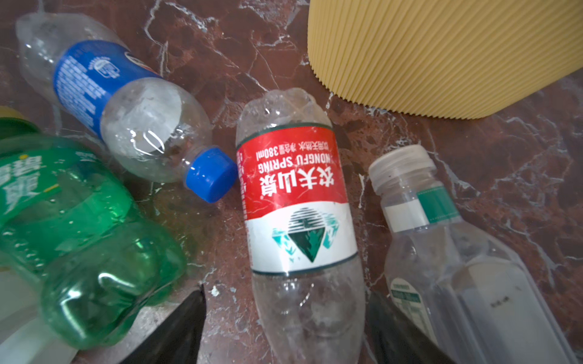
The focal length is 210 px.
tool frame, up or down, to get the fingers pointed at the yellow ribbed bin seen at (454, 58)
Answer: Up
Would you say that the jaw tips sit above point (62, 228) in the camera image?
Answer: No
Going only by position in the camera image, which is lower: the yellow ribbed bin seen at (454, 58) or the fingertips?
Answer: The fingertips
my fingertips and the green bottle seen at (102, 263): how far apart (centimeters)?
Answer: 8.6cm
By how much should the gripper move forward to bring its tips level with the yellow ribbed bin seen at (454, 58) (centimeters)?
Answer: 8.2cm
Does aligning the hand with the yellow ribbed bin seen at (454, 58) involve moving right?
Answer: Yes
